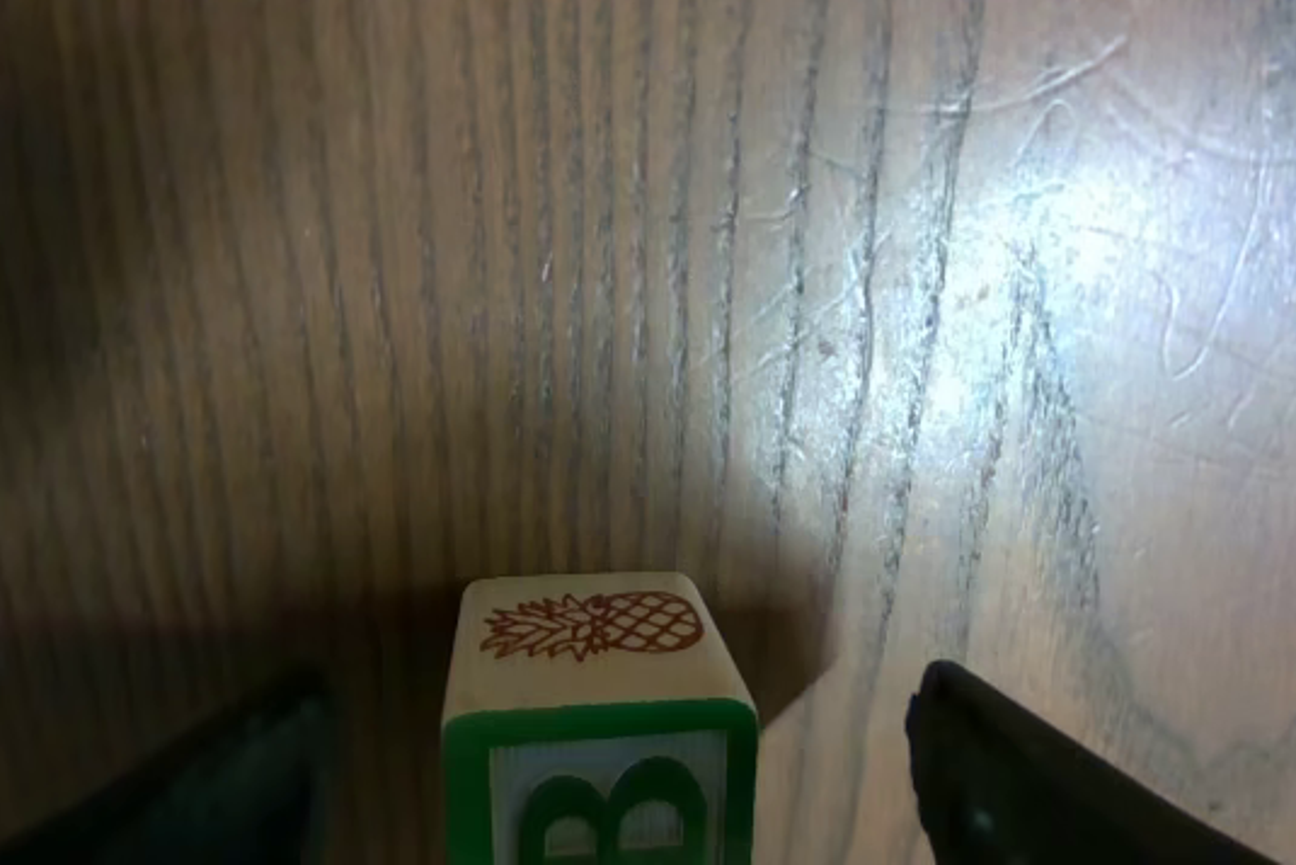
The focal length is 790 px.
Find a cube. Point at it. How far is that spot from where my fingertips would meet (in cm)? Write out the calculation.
Where the fingertips would meet: at (608, 708), depth ≈ 9.5 cm
Cube: at (601, 730), depth ≈ 7.6 cm
Forward = object depth − fingertip depth = 7.6 − 9.5 = -1.9 cm
Right of the fingertips ≈ 0.0 cm
Down from the fingertips ≈ -0.5 cm
Total distance = √(forward² + right² + down²) = √((-1.9)² + 0.0² + (-0.5)²) = 2.0 cm
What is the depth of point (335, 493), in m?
0.10
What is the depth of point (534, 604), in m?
0.09
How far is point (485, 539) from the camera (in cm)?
9.9
